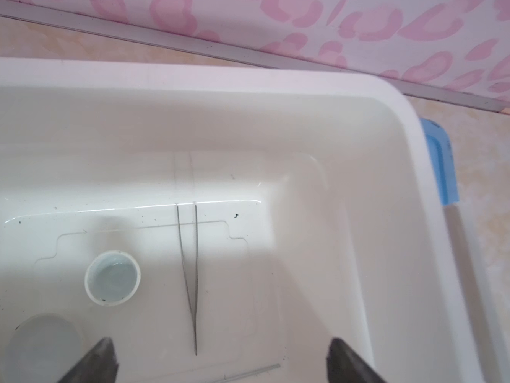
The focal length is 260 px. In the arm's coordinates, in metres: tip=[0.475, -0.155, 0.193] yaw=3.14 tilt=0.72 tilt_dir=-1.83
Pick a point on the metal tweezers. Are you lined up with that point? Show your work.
Metal tweezers: pixel (196, 280)
Spot straight below the gripper: (179, 300)
Gap right in the image ≈ 0.016 m
Gap up in the image ≈ 0.018 m
Image right, in the arm's axes = (cos(yaw), sin(yaw)) = (cos(3.14), sin(3.14)) = (-1.000, 0.002)
Image up, in the arm's axes = (-sin(yaw), cos(yaw)) = (-0.002, -1.000)
Move = gap right * image right + gap up * image up = 0.016 * (-1.000, 0.002) + 0.018 * (-0.002, -1.000) = (-0.016, -0.018) m
Goal = tip + move = (0.475, -0.155) + (-0.016, -0.018) = (0.459, -0.173) m
Distance to move = sqrt((-0.016)^2 + (-0.018)^2) = 0.024 m
Lined up (within 0.02 m)? 0.024 >= 0.02, so no
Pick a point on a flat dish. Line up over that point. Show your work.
Flat dish: pixel (40, 346)
Spot straight below the gripper: (179, 300)
Gap right in the image ≈ -0.116 m
Gap up in the image ≈ -0.029 m
Image right, in the arm's axes = (cos(yaw), sin(yaw)) = (cos(3.14), sin(3.14)) = (-1.000, 0.002)
Image up, in the arm's axes = (-sin(yaw), cos(yaw)) = (-0.002, -1.000)
Move = gap right * image right + gap up * image up = -0.116 * (-1.000, 0.002) + (-0.029) * (-0.002, -1.000) = (0.116, 0.029) m
Goal = tip + move = (0.475, -0.155) + (0.116, 0.029) = (0.591, -0.126) m
Distance to move = sqrt(0.116^2 + 0.029^2) = 0.120 m
Lined up to begin with (within 0.02 m)? 0.120 >= 0.02, so no
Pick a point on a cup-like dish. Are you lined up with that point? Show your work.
Cup-like dish: pixel (112, 277)
Spot straight below the gripper: (179, 300)
Gap right in the image ≈ -0.064 m
Gap up in the image ≈ 0.022 m
Image right, in the arm's axes = (cos(yaw), sin(yaw)) = (cos(3.14), sin(3.14)) = (-1.000, 0.002)
Image up, in the arm's axes = (-sin(yaw), cos(yaw)) = (-0.002, -1.000)
Move = gap right * image right + gap up * image up = -0.064 * (-1.000, 0.002) + 0.022 * (-0.002, -1.000) = (0.064, -0.022) m
Goal = tip + move = (0.475, -0.155) + (0.064, -0.022) = (0.539, -0.177) m
Distance to move = sqrt(0.064^2 + (-0.022)^2) = 0.068 m
Lined up (within 0.02 m)? 0.068 >= 0.02, so no
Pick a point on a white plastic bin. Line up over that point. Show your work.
White plastic bin: pixel (140, 71)
Spot straight below the gripper: (179, 300)
Gap right in the image ≈ -0.034 m
Gap up in the image ≈ 0.112 m
Image right, in the arm's axes = (cos(yaw), sin(yaw)) = (cos(3.14), sin(3.14)) = (-1.000, 0.002)
Image up, in the arm's axes = (-sin(yaw), cos(yaw)) = (-0.002, -1.000)
Move = gap right * image right + gap up * image up = -0.034 * (-1.000, 0.002) + 0.112 * (-0.002, -1.000) = (0.034, -0.112) m
Goal = tip + move = (0.475, -0.155) + (0.034, -0.112) = (0.509, -0.267) m
Distance to move = sqrt(0.034^2 + (-0.112)^2) = 0.117 m
Lined up to begin with (within 0.02 m)? 0.117 >= 0.02, so no
